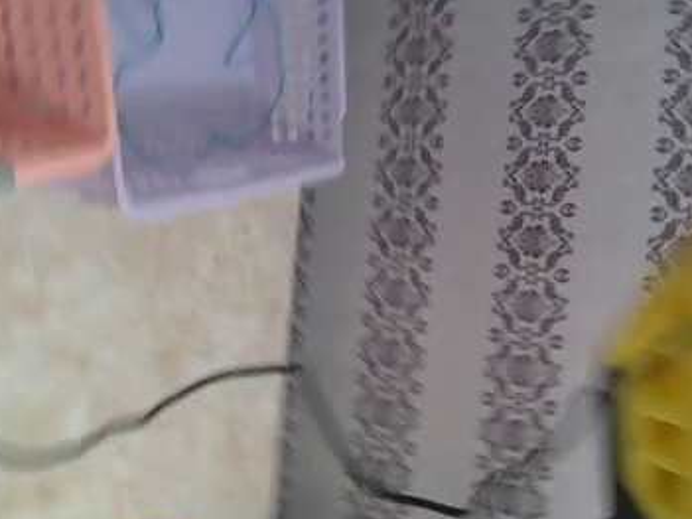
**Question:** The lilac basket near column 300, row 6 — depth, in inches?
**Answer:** 24.0 inches

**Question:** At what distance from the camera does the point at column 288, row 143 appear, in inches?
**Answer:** 24.9 inches

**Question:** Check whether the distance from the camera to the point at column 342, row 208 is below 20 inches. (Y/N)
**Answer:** N

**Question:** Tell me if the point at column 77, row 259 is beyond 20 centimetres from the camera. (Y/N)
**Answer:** Y

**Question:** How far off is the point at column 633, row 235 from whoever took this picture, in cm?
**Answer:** 66.4 centimetres

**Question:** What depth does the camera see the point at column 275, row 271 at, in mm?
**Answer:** 697 millimetres

